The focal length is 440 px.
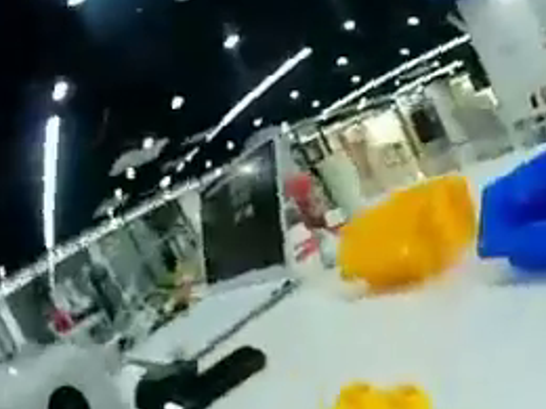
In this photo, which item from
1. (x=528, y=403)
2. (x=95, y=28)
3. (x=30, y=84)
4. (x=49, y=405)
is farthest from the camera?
(x=30, y=84)

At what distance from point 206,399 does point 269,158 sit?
0.469 m

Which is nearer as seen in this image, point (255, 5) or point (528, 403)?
point (528, 403)

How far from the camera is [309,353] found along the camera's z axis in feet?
1.235

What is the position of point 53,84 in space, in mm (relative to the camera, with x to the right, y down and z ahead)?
(-2214, -1248, 3932)

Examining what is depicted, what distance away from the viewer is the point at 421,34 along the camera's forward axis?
4889 mm

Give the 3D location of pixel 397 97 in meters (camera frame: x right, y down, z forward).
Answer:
(1.390, -1.275, 4.900)

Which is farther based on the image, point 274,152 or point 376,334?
point 274,152

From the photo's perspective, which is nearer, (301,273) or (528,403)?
(528,403)

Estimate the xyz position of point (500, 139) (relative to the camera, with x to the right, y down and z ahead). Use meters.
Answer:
(1.496, -0.487, 2.682)

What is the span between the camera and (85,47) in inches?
141.08

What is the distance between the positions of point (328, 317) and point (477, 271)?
0.164m

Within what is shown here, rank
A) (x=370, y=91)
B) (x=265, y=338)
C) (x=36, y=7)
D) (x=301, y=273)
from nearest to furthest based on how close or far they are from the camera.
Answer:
(x=265, y=338) < (x=301, y=273) < (x=36, y=7) < (x=370, y=91)

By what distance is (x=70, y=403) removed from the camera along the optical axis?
159mm

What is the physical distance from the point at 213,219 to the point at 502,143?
2.442 m

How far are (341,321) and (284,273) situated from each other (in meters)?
0.269

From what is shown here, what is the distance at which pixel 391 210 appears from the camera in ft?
1.814

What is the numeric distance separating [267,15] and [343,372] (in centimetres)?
435.6

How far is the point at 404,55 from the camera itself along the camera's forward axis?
4924mm

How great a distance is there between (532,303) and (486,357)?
0.269 ft

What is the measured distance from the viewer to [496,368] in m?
0.237

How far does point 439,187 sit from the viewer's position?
1.663 feet

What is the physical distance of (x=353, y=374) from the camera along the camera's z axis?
1.010 feet
